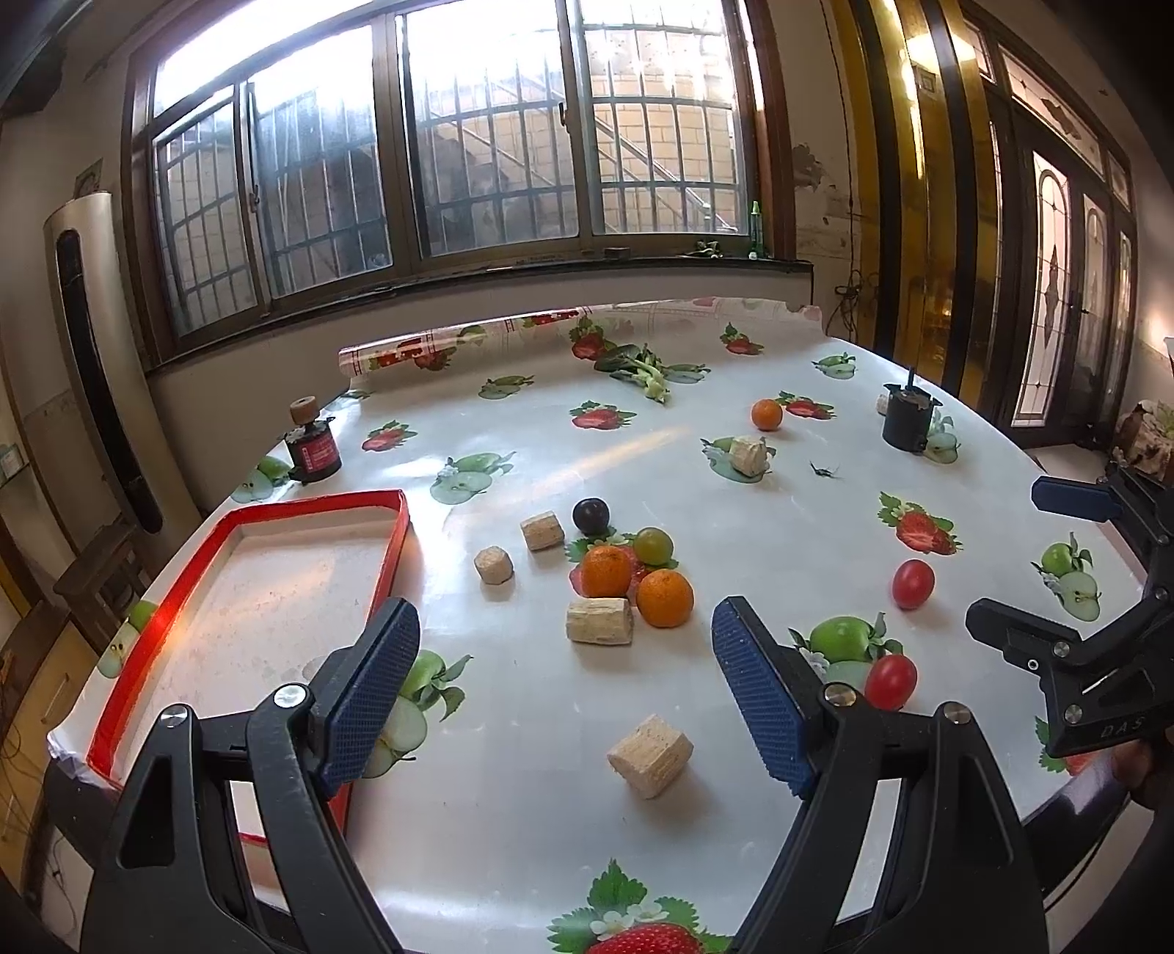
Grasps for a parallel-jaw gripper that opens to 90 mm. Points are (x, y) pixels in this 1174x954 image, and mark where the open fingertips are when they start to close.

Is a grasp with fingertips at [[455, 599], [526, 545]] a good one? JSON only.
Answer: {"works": false, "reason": "blocked"}

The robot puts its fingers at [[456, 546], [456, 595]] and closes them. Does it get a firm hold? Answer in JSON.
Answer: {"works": false, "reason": "misses"}

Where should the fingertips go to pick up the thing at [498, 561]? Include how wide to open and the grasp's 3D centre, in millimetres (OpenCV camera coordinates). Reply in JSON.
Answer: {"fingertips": [[466, 574], [524, 568]], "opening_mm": 41, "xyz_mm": [-48, 63, 311]}

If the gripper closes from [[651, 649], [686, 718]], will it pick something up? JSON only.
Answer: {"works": false, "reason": "misses"}

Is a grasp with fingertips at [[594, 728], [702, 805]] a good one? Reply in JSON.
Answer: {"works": true}

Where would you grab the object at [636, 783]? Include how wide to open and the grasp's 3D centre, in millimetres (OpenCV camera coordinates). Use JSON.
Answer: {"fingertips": [[611, 800], [683, 728]], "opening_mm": 52, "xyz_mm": [40, 132, 179]}

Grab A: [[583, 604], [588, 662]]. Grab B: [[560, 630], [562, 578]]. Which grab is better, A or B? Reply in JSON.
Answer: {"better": "A", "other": "finger_hits_object"}

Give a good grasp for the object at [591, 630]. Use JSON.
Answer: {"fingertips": [[599, 675], [606, 593]]}

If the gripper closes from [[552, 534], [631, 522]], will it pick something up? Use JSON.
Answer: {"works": false, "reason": "blocked"}

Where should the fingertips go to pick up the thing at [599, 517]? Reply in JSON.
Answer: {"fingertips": [[552, 517], [632, 533]]}

